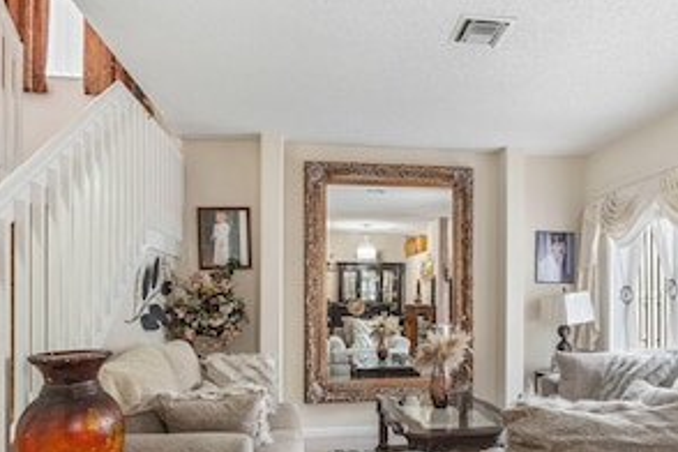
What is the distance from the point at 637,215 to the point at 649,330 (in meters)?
0.98

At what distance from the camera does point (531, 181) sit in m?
5.56

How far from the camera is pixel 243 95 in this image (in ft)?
14.1

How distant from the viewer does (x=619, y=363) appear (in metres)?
3.95

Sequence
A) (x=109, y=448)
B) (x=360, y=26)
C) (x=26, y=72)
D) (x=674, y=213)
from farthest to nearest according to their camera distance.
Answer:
1. (x=26, y=72)
2. (x=674, y=213)
3. (x=360, y=26)
4. (x=109, y=448)

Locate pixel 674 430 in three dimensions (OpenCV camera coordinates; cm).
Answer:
(90, 54, 137)

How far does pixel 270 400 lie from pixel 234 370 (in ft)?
1.09

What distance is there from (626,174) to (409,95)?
7.01 feet

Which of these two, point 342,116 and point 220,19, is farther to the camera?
point 342,116

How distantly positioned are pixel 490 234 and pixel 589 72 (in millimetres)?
2056

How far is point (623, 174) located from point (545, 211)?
2.75 feet

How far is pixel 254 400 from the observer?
2.55 metres

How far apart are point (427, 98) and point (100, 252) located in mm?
2355

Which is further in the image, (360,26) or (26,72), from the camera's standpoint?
(26,72)

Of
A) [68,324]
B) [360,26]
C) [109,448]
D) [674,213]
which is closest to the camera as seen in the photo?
[109,448]

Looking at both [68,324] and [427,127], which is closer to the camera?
[68,324]

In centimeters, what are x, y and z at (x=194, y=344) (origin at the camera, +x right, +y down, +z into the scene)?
(-118, 103, 487)

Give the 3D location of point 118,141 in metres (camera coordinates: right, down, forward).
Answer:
(-1.22, -0.43, 3.56)

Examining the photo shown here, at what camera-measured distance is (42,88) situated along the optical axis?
4.72 metres

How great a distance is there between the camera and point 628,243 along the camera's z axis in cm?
476

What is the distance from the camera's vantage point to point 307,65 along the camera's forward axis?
12.3 feet

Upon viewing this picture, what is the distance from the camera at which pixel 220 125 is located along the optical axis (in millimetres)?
5027

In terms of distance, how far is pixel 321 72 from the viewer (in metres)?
3.84
